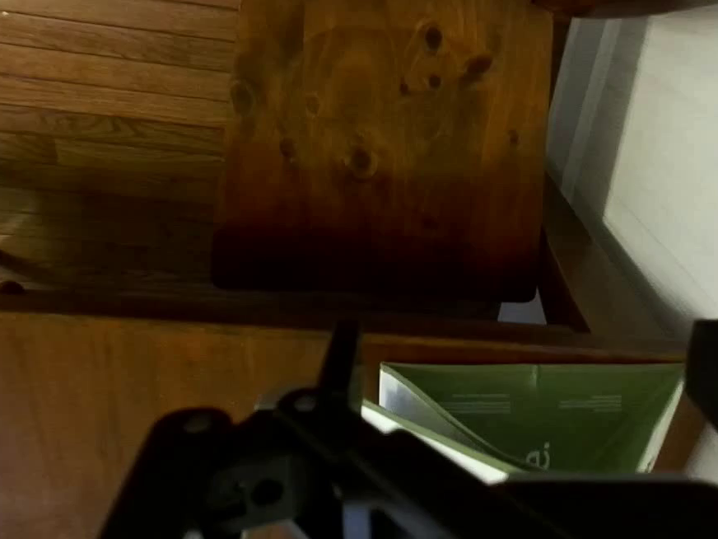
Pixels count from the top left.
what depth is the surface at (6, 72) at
Around 122.0 cm.
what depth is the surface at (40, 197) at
Around 134.9 cm.
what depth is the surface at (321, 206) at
Around 83.3 cm.
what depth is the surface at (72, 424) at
Around 62.2 cm.
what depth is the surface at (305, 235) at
Around 85.3 cm.
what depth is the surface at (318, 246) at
Around 86.1 cm.
